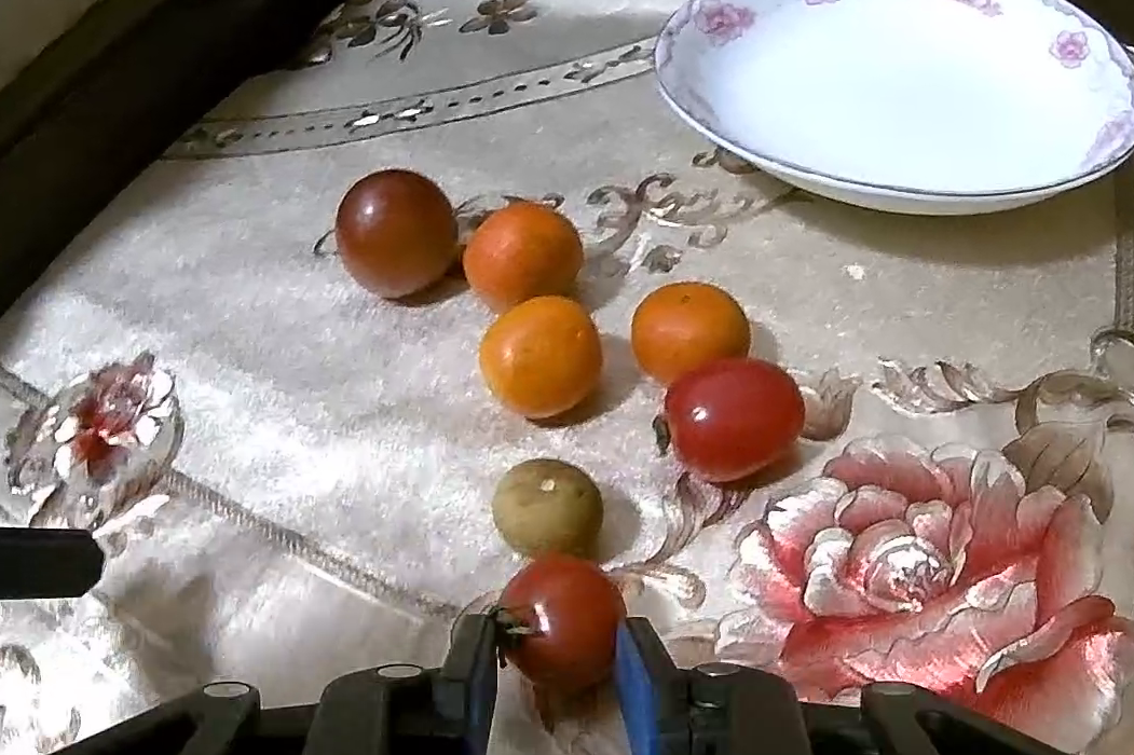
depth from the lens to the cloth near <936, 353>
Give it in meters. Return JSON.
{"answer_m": 0.202}
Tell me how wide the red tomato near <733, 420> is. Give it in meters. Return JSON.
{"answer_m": 0.033}
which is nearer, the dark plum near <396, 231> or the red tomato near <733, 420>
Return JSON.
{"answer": "red tomato"}
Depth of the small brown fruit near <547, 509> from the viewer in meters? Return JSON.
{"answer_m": 0.179}
